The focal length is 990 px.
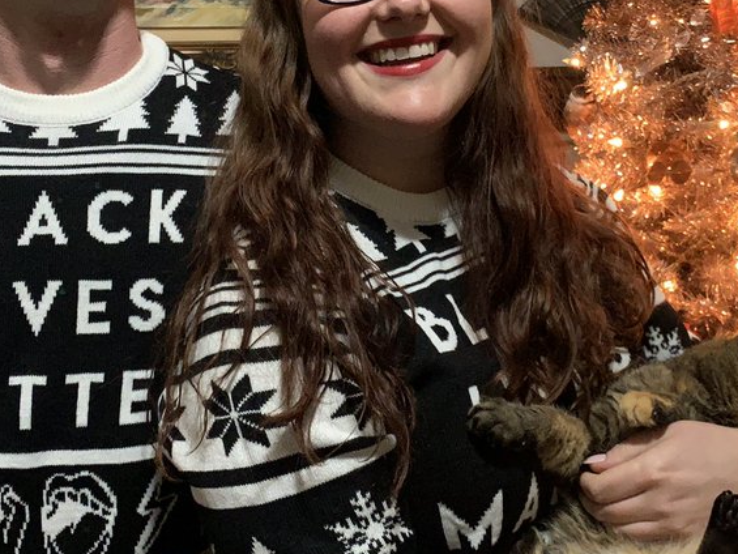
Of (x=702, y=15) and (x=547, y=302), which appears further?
(x=702, y=15)

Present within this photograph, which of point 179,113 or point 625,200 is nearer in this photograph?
point 179,113

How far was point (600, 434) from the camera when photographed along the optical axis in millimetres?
1055

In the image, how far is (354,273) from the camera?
0.94 metres

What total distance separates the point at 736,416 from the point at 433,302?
382 mm

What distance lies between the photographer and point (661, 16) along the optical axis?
1884 mm

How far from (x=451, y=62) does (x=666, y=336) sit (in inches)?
19.1

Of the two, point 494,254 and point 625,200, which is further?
point 625,200

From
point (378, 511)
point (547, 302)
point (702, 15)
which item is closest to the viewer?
point (378, 511)

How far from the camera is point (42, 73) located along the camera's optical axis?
1078mm

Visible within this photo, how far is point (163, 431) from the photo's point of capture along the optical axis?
92 cm

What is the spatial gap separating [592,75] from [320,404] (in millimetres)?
1257

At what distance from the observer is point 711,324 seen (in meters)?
1.96

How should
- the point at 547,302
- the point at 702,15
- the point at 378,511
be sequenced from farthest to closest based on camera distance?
the point at 702,15
the point at 547,302
the point at 378,511

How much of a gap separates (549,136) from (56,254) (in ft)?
1.85

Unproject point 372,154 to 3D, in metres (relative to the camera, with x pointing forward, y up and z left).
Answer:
(1.03, 0.13, 0.00)

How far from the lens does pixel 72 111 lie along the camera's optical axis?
107 cm

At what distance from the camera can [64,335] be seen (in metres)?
1.03

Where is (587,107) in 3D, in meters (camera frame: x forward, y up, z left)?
(1.97, 0.34, -0.44)

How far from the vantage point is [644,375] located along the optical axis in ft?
3.66

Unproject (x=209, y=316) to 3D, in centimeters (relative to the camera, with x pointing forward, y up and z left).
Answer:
(91, -3, 14)

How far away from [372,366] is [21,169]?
0.44 meters

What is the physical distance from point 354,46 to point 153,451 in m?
0.45
